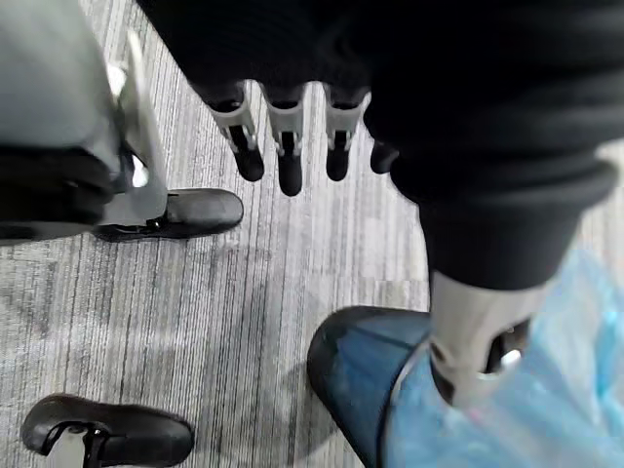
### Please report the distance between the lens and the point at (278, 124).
13.3 cm

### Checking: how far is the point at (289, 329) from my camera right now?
47.5 cm

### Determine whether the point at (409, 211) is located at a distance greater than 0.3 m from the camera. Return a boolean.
true

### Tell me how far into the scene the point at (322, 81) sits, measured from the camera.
7.3 cm

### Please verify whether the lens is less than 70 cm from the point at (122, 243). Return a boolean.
true

